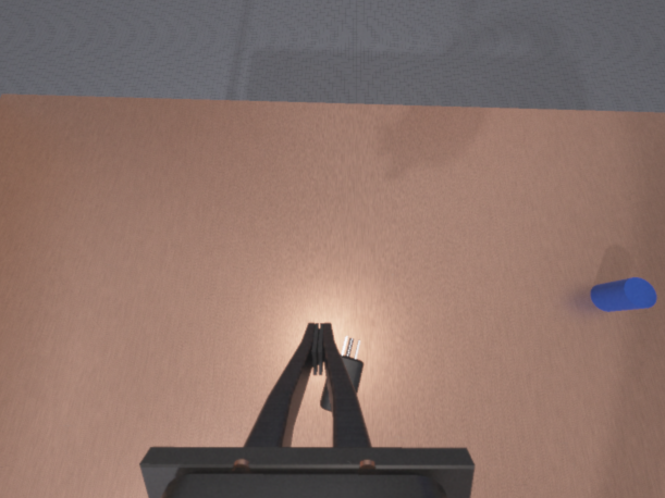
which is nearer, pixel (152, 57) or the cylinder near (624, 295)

the cylinder near (624, 295)

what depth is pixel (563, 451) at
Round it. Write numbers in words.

eleven inches

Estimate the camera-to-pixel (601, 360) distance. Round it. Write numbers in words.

twelve inches

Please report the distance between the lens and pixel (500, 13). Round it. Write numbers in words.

sixty inches

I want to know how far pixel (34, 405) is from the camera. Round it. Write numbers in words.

eleven inches

